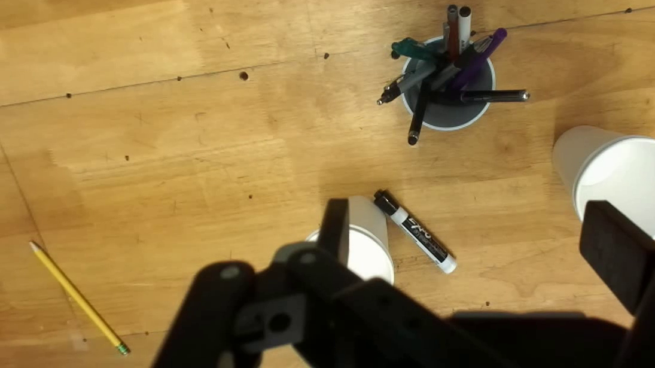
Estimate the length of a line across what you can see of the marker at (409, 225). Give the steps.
Actual size ~ 12.3 cm
Opposite edges: (376, 192), (454, 269)
Size in pixels = sqrt((454 - 376)**2 + (269 - 192)**2) = 110 px
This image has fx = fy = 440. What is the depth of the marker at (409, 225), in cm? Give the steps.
Depth = focal length * actual size / size in pixels = 440 * 12.3 / 110 = 49.2 cm
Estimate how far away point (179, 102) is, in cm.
47.2
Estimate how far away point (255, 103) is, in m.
0.466
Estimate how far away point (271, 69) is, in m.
0.455
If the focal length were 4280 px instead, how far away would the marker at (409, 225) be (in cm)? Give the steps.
Depth = focal length * actual size / size in pixels = 4280 * 12.3 / 110 = 478.6 cm
